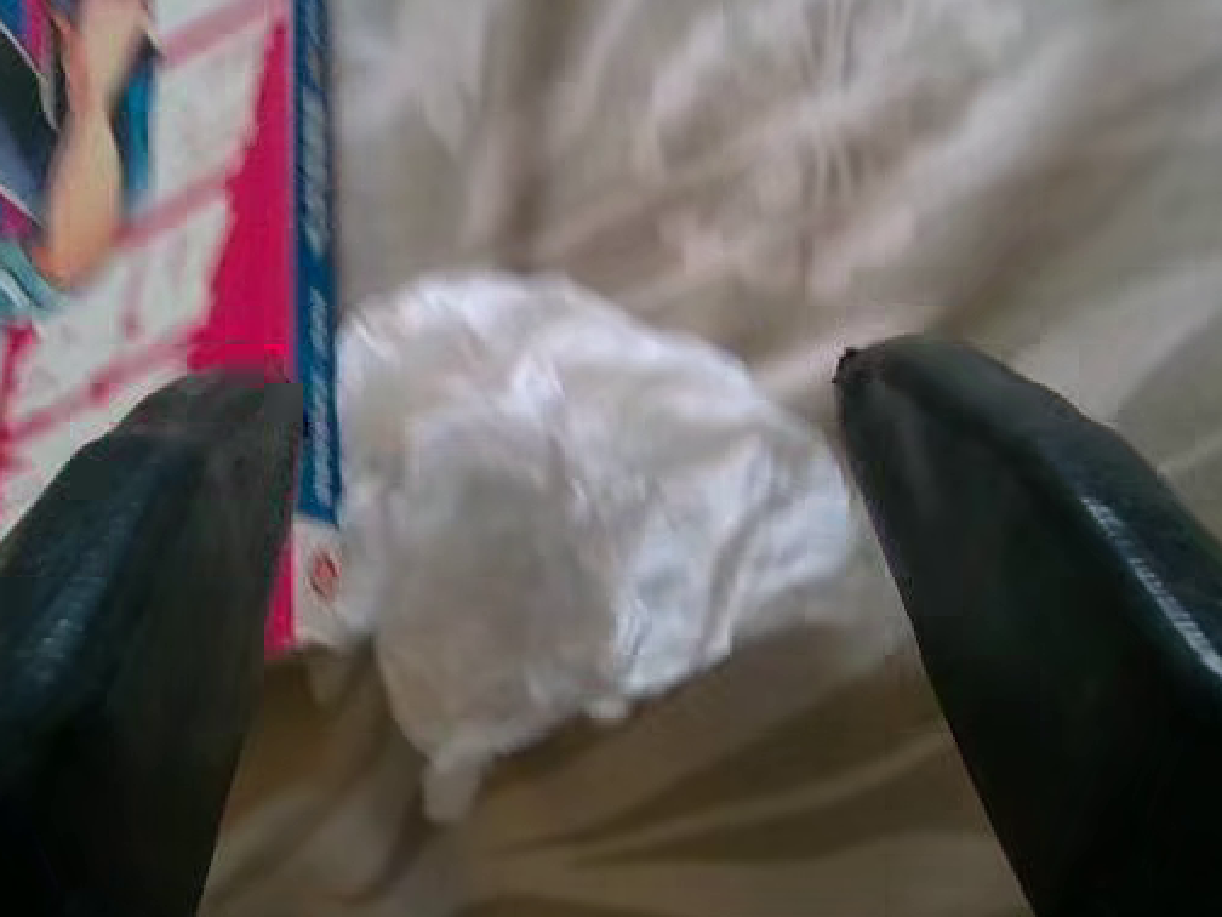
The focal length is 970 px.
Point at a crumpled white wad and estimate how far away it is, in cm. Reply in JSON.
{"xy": [563, 496], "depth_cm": 12.1}
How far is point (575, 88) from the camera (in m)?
0.15
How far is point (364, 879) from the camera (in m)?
0.14
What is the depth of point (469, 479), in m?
0.12
